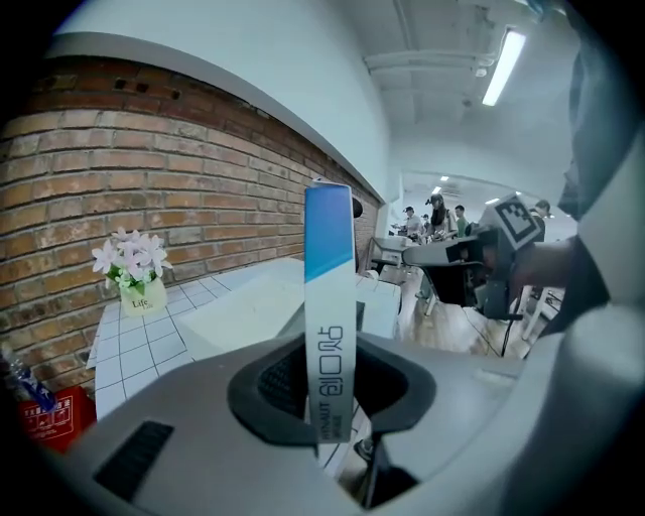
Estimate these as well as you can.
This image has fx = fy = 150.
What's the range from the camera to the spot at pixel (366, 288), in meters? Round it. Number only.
0.54
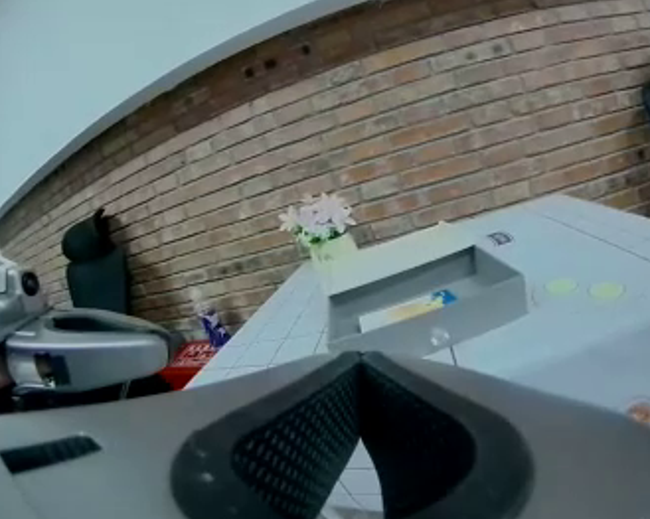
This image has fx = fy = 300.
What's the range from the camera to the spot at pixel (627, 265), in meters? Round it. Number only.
0.30
